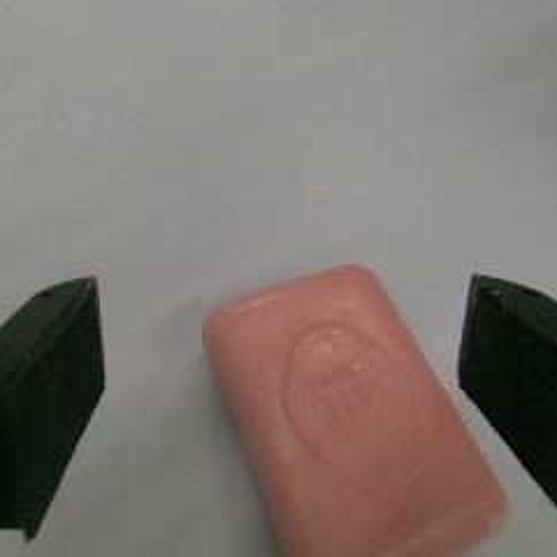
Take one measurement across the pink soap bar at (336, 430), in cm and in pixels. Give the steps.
Physical size ≈ 5.2 cm
Endpoints: (252, 463), (442, 389)
Size in the image = √((442 − 252)² + (463 − 389)²) = 204 px
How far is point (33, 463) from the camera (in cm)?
7.1
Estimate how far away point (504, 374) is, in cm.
8.6
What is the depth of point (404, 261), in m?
0.178
